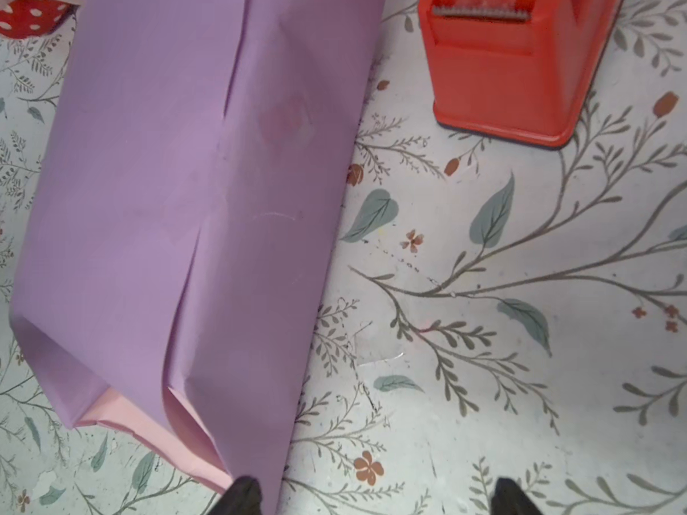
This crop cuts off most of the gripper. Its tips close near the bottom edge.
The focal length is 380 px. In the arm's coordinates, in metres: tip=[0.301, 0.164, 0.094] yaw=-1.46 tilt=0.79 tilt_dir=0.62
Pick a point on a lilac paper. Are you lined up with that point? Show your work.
Lilac paper: at (175, 260)
Where the gripper would land if it went straight down: (453, 441)
Error right in the picture ≈ -0.080 m
Error up in the picture ≈ 0.065 m
Picture right, in the arm's axes = (cos(yaw), sin(yaw)) = (cos(-1.46), sin(-1.46)) = (0.111, -0.994)
Picture up, in the arm's axes = (-sin(yaw), cos(yaw)) = (0.994, 0.111)
Move = error right × picture right + error up × picture up = -0.080 × (0.111, -0.994) + 0.065 × (0.994, 0.111) = (0.056, 0.087) m
Target = tip + move = (0.301, 0.164) + (0.056, 0.087) = (0.357, 0.251) m
Length of the move = √(0.056² + 0.087²) = 0.103 m
Lined up (within 0.02 m)? 0.103 ≥ 0.02, so no
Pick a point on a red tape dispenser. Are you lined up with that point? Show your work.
Red tape dispenser: at (517, 18)
Where the gripper would land if it went straight down: (453, 441)
Error right in the picture ≈ 0.042 m
Error up in the picture ≈ 0.123 m
Picture right, in the arm's axes = (cos(yaw), sin(yaw)) = (cos(-1.46), sin(-1.46)) = (0.111, -0.994)
Picture up, in the arm's axes = (-sin(yaw), cos(yaw)) = (0.994, 0.111)
Move = error right × picture right + error up × picture up = 0.042 × (0.111, -0.994) + 0.123 × (0.994, 0.111) = (0.127, -0.028) m
Target = tip + move = (0.301, 0.164) + (0.127, -0.028) = (0.428, 0.136) m
Length of the move = √(0.127² + (-0.028)²) = 0.130 m
Lined up (within 0.02 m)? 0.130 ≥ 0.02, so no
